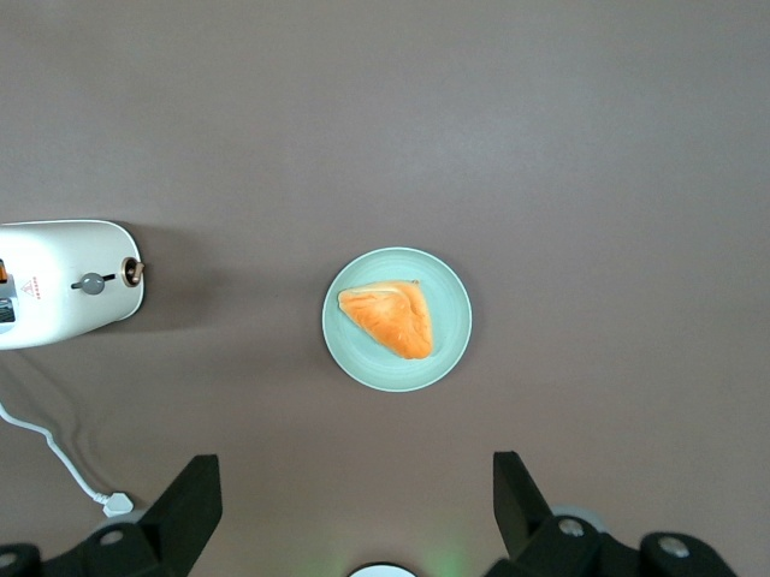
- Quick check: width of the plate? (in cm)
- Around 20.1 cm across.
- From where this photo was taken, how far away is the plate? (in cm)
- About 62.8 cm from the camera.
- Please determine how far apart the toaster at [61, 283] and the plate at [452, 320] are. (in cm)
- It's about 45.4 cm.
